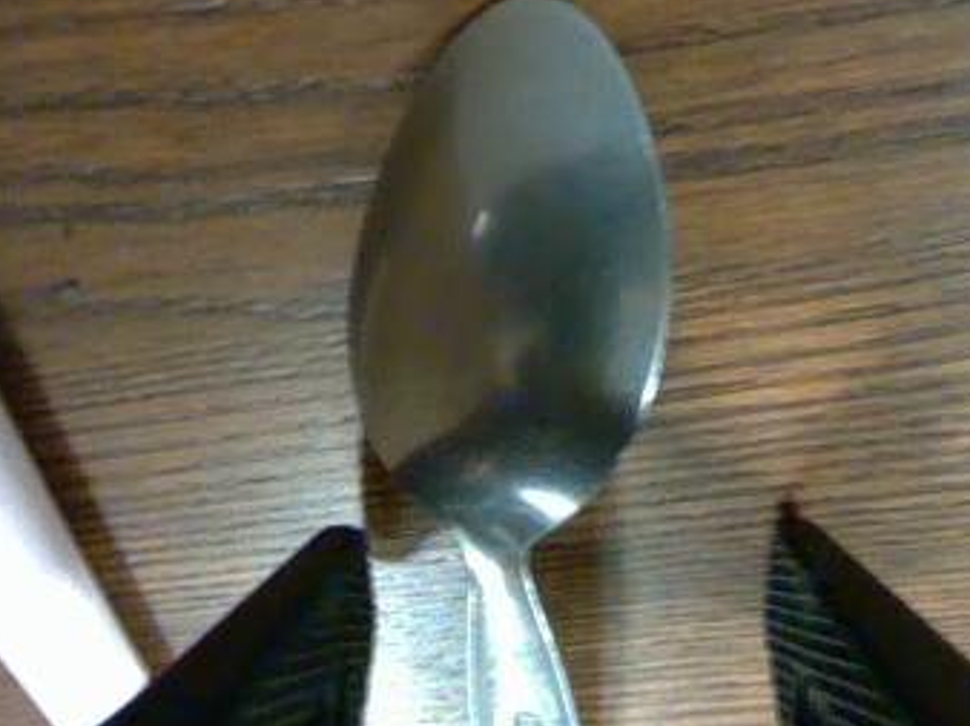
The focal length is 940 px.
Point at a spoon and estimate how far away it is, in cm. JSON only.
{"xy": [512, 259], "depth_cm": 7.9}
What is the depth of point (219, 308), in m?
0.095
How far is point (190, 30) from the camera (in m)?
0.085
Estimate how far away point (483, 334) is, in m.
0.080
